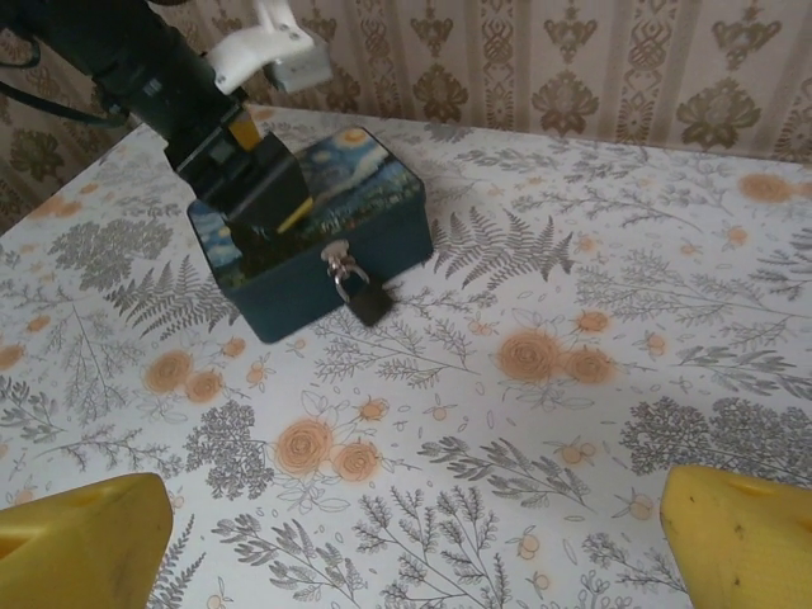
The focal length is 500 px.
measured fingertip distance to the small dark padlock at pixel x=371, y=303 (mm)	308
the dark teal box at pixel x=368, y=196 left or right of hand	left
approach-axis distance from fingertips to the dark teal box at pixel x=368, y=196 (mm)	321
